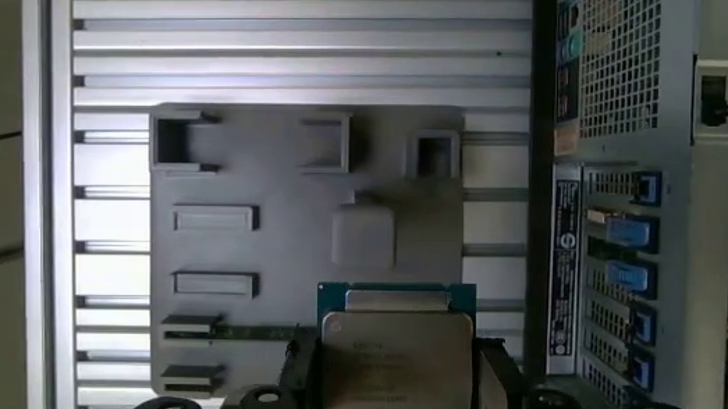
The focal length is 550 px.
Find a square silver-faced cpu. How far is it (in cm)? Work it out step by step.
Location: (397, 388)
Opposite edges: (323, 379), (471, 379)
Apparent span = 471 - 323 = 148 px
Real span ~ 4.2 cm
Depth = focal length * real span / apparent span = 550 * 4.2 / 148 = 15.6 cm
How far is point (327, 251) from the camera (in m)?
0.384
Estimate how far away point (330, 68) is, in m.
0.385
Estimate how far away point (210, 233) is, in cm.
38.2
